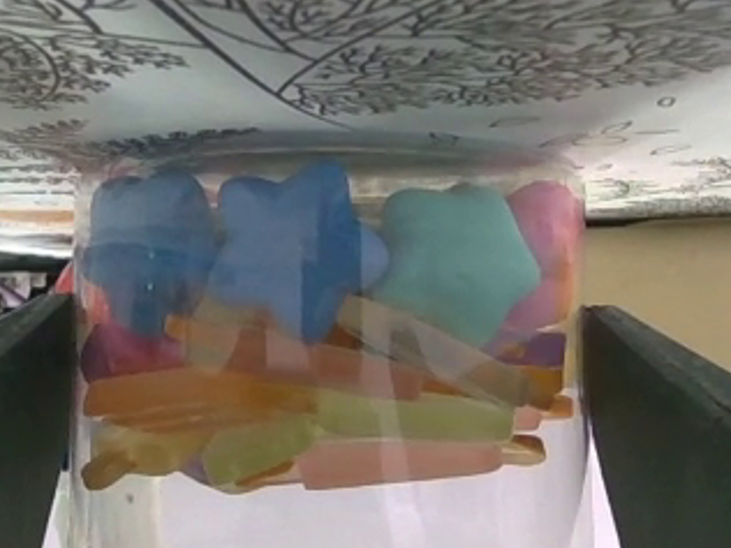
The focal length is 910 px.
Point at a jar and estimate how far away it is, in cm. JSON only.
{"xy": [334, 505], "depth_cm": 11.6}
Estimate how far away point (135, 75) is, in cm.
8.6
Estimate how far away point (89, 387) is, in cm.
13.2
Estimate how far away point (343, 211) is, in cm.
11.4
